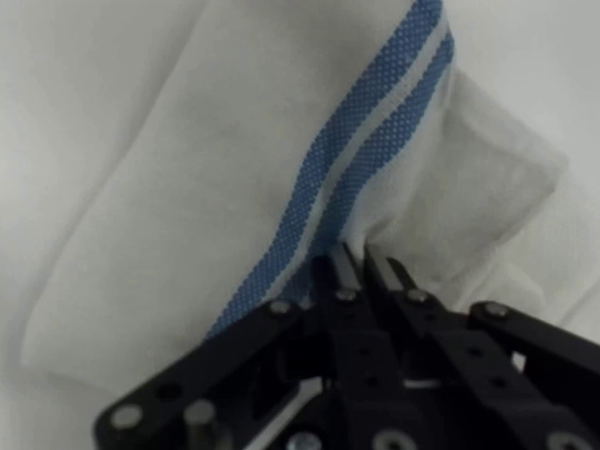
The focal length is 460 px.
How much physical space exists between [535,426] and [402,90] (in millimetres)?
111

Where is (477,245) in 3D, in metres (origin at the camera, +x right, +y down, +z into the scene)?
(0.066, 0.008, 0.177)

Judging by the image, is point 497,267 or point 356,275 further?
point 497,267

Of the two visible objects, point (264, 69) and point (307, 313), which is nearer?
point (307, 313)

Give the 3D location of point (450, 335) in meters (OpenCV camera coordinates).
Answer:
(0.034, 0.025, 0.107)

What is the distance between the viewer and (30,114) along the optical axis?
15.4cm

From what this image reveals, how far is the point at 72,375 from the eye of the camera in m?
0.16

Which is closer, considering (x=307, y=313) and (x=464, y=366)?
(x=464, y=366)

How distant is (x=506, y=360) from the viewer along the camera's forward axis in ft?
0.33

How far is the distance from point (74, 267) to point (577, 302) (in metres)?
0.19

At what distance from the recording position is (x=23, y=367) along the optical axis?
16.0 cm

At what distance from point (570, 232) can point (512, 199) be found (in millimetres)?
31

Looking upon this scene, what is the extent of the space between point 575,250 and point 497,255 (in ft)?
0.11

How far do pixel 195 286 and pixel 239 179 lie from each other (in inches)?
1.68

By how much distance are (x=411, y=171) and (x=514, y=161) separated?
4.0cm

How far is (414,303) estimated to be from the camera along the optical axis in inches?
5.11

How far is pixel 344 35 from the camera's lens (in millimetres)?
157

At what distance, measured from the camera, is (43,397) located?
16.2 cm

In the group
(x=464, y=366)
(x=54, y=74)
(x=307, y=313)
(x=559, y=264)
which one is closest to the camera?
(x=464, y=366)

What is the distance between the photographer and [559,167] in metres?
0.18

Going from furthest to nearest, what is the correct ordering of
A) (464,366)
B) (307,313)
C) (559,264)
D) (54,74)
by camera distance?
(559,264)
(54,74)
(307,313)
(464,366)

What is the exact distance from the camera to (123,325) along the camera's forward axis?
0.16m

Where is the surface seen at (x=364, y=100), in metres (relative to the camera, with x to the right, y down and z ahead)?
(0.022, -0.043, 0.159)
